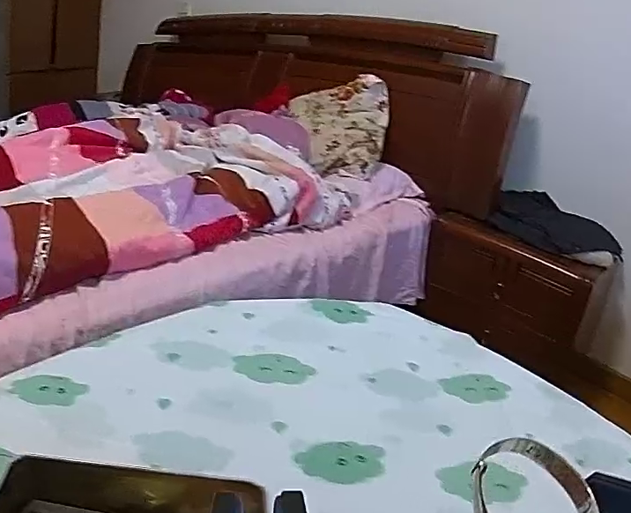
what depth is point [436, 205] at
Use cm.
Roughly 170.9 centimetres from the viewpoint.
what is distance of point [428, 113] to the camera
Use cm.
171.3 centimetres from the camera.
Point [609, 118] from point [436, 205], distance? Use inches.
Roughly 26.4 inches.
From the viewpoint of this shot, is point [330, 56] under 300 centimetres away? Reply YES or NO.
YES
